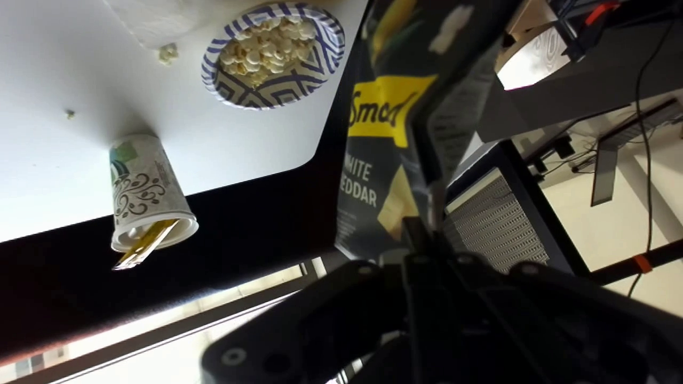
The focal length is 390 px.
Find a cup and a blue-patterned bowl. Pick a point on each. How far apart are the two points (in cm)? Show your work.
Cup: at (150, 201), depth ≈ 43.3 cm
Blue-patterned bowl: at (288, 86), depth ≈ 46.1 cm
Gap across the image ≈ 20.1 cm
Depth gap = 46.1 - 43.3 = 2.8 cm
Total distance = sqrt(gap across the image^2 + depth gap^2) = sqrt(20.1^2 + 2.8^2) = 20.3 cm
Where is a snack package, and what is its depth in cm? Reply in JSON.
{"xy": [430, 39], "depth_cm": 13.8}
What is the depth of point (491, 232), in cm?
88.6
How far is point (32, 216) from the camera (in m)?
0.55
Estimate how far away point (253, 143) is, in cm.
59.0
